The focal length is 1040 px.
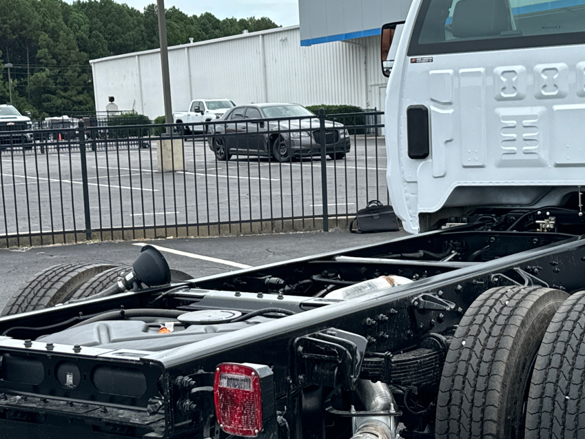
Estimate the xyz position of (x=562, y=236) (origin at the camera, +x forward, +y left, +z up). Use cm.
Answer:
(514, -135, -8)

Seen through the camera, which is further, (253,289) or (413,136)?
(413,136)

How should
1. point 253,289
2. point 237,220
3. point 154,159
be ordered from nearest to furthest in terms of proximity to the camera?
point 253,289 → point 237,220 → point 154,159

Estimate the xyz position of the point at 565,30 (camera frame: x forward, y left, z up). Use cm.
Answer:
(538, -142, 99)

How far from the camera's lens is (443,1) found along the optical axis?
5778mm

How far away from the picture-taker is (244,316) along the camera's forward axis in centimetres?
373

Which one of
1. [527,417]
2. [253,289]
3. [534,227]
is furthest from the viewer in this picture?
[534,227]

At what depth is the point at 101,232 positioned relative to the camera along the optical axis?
12.9 meters

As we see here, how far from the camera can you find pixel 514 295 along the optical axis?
3.53 metres

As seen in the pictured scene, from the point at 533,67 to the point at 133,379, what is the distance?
125 inches

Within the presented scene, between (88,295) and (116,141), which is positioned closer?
(88,295)

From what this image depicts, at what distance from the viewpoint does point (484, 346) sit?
3.26 m

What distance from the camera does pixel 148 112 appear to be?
63725 mm

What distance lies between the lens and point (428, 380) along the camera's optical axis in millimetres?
3537

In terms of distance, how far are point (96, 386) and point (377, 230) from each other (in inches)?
185

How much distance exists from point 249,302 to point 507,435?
125cm

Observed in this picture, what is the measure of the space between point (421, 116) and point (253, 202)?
10.7 meters

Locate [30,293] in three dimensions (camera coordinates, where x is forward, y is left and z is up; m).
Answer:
(4.68, 1.14, -0.33)

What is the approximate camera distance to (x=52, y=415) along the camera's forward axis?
10.3 feet

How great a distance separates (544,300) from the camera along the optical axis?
3.51m

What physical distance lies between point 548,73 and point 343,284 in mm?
1647

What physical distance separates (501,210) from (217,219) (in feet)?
28.2

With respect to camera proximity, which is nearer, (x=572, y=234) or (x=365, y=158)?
(x=572, y=234)
